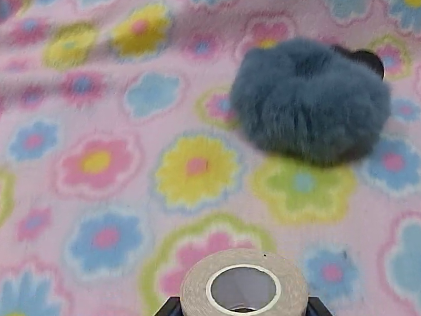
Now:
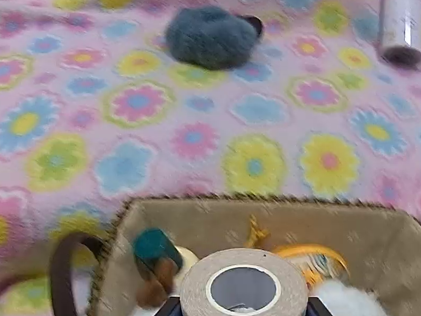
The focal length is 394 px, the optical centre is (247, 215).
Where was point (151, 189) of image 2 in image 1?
out of view
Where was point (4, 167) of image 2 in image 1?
out of view
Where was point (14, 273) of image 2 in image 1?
out of view
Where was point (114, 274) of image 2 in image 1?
out of view
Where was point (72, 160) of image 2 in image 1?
out of view
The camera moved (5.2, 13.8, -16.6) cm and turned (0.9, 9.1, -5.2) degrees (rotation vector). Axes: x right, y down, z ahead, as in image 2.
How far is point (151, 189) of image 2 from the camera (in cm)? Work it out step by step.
In image 1: out of view, so can't triangulate
Estimated depth ≈ 28.5 cm
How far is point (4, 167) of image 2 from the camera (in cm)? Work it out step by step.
In image 1: out of view, so can't triangulate
Estimated depth ≈ 27.9 cm
